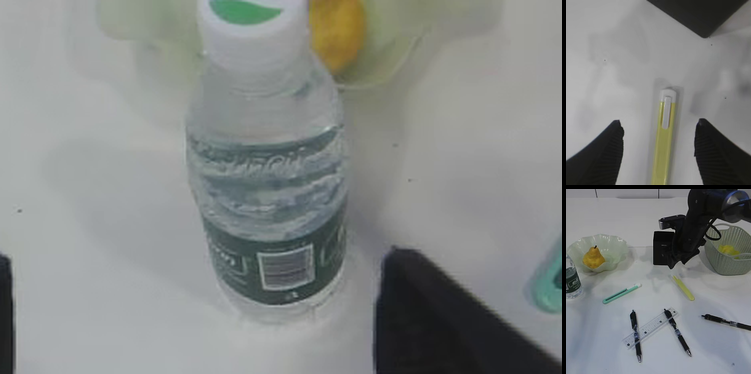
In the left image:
The forward offset of the bottle seen at <270, 175> from the gripper's fingertips along the gripper's pointing direction is 13cm.
Measured left/right from the fingertips, the bottle seen at <270, 175> sits 3cm to the right.
For alignment with the pear seen at <329, 7>, the direction of travel is right.
The pear seen at <329, 7> lies ahead of the gripper tips, along the gripper axis, by 28cm.
